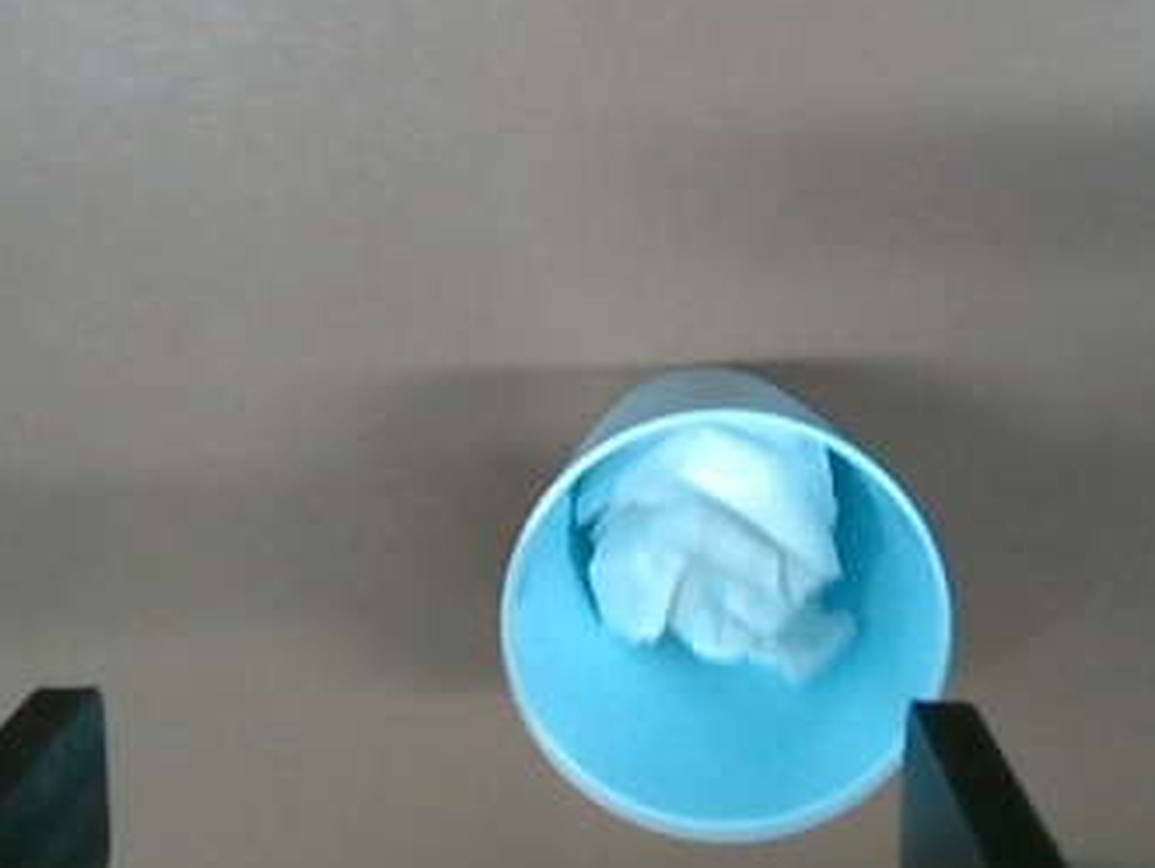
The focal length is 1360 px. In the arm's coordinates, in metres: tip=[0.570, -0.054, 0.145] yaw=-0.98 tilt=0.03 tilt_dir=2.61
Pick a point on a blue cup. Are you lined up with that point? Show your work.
Blue cup: pixel (694, 750)
Going straight down, the gripper lands at: (560, 494)
Gap right in the image ≈ 0.027 m
Gap up in the image ≈ -0.044 m
Image right, in the arm's axes = (cos(yaw), sin(yaw)) = (cos(-0.98), sin(-0.98)) = (0.557, -0.830)
Image up, in the arm's axes = (-sin(yaw), cos(yaw)) = (0.830, 0.557)
Move = gap right · image right + gap up · image up = 0.027 · (0.557, -0.830) + (-0.044) · (0.830, 0.557) = (-0.021, -0.047) m
Goal = tip + move = (0.570, -0.054) + (-0.021, -0.047) = (0.549, -0.101) m
Distance to move = √((-0.021)² + (-0.047)²) = 0.051 m
Lined up (within 0.02 m)? 0.051 ≥ 0.02, so no
